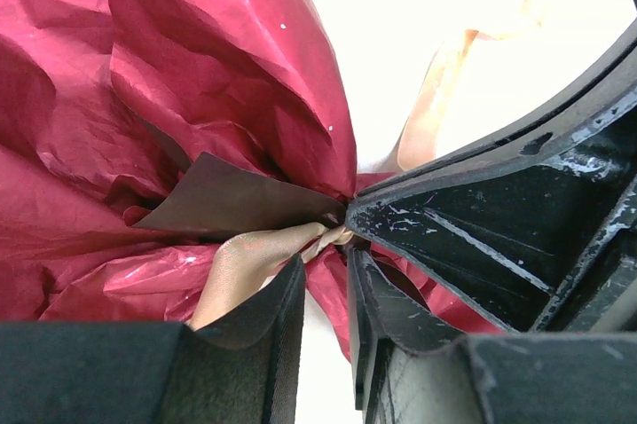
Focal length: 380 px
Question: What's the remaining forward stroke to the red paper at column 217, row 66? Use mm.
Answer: 46 millimeters in the pointing direction.

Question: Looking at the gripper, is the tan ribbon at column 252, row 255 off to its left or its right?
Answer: Easy: left.

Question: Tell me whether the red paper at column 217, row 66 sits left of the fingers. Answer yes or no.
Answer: yes

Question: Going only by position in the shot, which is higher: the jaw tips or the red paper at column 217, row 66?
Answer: In the shot, the red paper at column 217, row 66 appears higher than the jaw tips.

